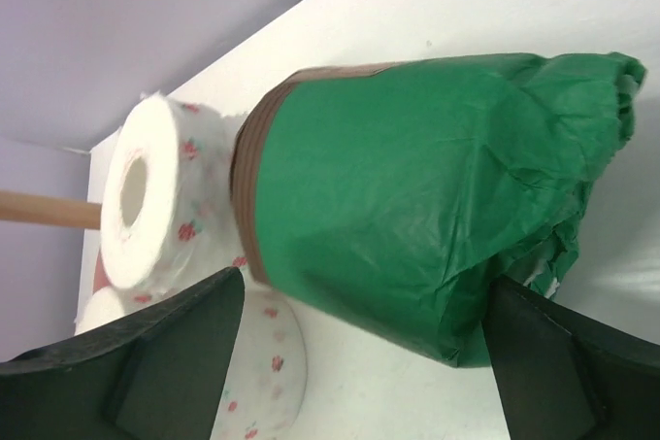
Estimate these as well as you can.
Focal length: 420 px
1. Which direction, left or right, in the camera's frame, would you tell someone to slide the gripper so it sits level with the white roll near column 170, row 241 side to side?
[1] right
[2] left
2
2. Splitting the photo into two halves along a vertical line through the gripper, is the white roll near column 170, row 241 missing from the left or right part?
[1] right
[2] left
1
3. Which direction should the white roll near column 170, row 241 be pushed, toward the camera or away from the camera, so it ends up the same distance from the lens as the green-wrapped roll near column 418, row 167?
[1] toward the camera
[2] away from the camera
1
